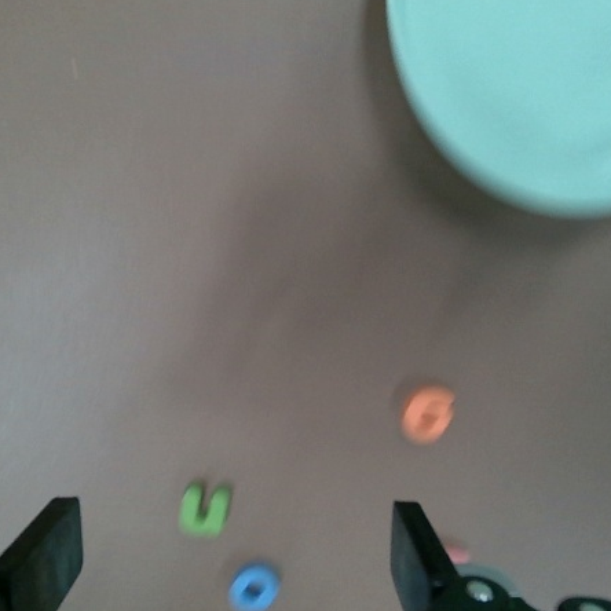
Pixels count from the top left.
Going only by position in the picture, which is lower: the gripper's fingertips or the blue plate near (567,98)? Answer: The gripper's fingertips
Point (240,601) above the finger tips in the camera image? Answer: No
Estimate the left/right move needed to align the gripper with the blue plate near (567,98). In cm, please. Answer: Right 15.9 cm
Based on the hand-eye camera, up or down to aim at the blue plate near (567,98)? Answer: Up
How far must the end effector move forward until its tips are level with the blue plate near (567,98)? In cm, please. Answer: 12.0 cm
